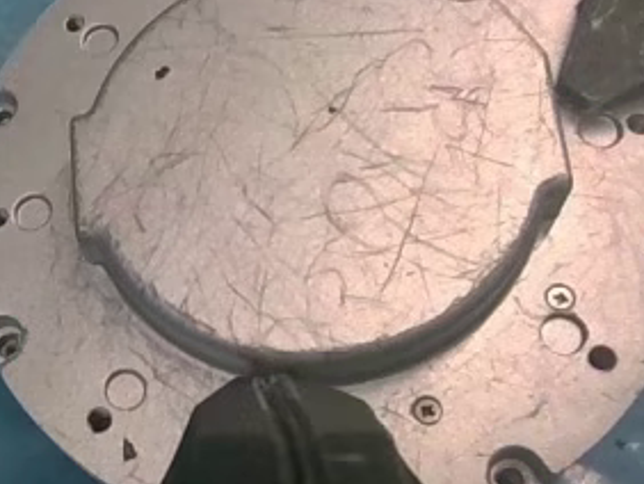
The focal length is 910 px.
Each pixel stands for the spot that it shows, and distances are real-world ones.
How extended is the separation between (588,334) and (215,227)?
45 millimetres

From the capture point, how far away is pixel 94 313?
0.357 feet

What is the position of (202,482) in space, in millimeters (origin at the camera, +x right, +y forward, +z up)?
(-10, 71, -20)

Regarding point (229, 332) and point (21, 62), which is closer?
point (229, 332)

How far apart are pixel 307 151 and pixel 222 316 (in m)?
0.026

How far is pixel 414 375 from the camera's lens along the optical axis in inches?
4.17

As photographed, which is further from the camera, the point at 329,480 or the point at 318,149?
the point at 318,149

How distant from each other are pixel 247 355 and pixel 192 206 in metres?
0.021

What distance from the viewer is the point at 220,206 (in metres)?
0.112

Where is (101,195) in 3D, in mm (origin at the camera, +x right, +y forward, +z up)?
(-28, 114, 6)

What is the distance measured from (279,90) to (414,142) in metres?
0.019

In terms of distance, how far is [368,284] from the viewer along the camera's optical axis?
0.107 m

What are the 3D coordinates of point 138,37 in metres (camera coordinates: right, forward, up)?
(-0.026, 0.128, 0.029)

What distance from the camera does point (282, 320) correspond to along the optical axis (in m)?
0.104

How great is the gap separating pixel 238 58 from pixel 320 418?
0.059 meters

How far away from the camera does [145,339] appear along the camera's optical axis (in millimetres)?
107

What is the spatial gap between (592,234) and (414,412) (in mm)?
32

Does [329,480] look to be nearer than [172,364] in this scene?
Yes

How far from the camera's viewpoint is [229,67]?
4.88 inches

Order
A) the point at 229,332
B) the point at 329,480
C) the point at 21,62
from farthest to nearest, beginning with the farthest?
1. the point at 21,62
2. the point at 229,332
3. the point at 329,480

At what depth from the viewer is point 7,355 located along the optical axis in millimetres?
107

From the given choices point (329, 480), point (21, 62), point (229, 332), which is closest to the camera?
point (329, 480)

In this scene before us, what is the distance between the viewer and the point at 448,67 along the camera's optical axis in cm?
12.4
